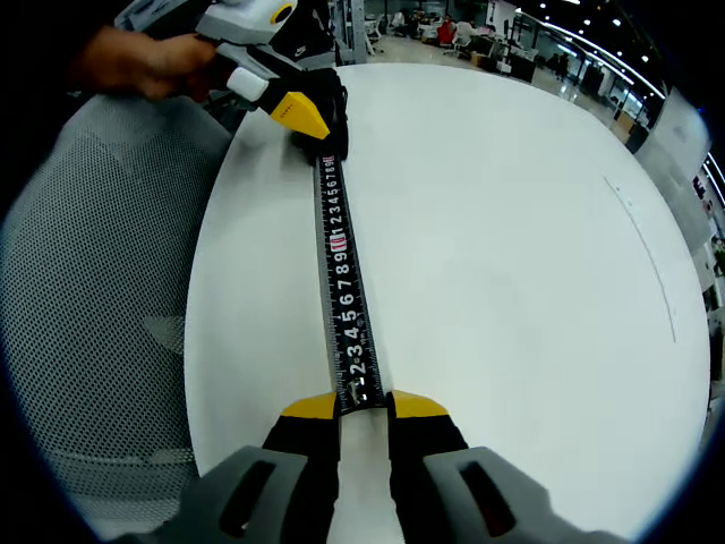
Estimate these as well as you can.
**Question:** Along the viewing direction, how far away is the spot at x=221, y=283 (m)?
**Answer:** 0.159 m

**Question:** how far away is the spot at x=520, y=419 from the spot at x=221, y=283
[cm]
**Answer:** 23.3 cm

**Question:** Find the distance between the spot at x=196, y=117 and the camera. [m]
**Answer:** 0.199 m

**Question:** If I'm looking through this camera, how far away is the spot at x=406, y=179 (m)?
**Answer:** 0.196 m

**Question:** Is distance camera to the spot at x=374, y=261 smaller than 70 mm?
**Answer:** nope

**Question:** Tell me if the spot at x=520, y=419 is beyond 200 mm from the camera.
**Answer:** nope

